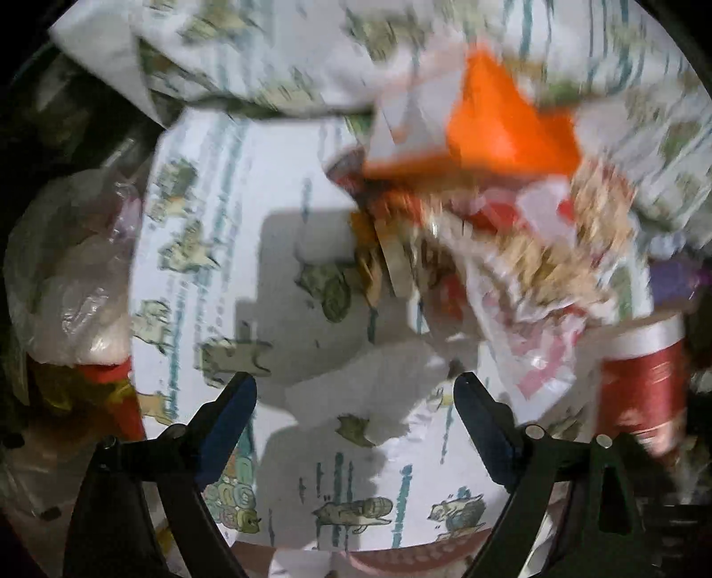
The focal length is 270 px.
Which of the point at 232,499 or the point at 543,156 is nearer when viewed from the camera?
the point at 543,156

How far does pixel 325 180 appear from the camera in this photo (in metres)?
0.177

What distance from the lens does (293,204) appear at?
17.2cm

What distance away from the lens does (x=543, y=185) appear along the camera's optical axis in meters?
0.119

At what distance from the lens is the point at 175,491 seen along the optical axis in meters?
0.045

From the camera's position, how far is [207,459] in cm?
6.3

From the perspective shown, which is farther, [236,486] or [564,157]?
[236,486]

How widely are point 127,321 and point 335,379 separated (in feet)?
0.866

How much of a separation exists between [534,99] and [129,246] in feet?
1.275

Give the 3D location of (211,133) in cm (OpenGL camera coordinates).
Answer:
(-12.0, 13.8, -17.3)

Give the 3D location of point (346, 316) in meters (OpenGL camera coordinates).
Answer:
(-0.006, -0.010, -0.165)

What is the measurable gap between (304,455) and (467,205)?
7.16 inches

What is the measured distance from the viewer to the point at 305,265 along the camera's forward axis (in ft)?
0.549

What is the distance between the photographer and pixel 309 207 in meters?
0.173

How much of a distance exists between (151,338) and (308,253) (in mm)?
126

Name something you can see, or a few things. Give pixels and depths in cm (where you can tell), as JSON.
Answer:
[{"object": "clear plastic bag", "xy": [70, 275]}, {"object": "crumpled white tissue", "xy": [364, 391], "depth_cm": 15.8}, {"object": "cat-print cloth", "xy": [213, 249], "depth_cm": 16.3}]

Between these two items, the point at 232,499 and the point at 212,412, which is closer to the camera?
the point at 212,412

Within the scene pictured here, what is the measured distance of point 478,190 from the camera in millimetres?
136
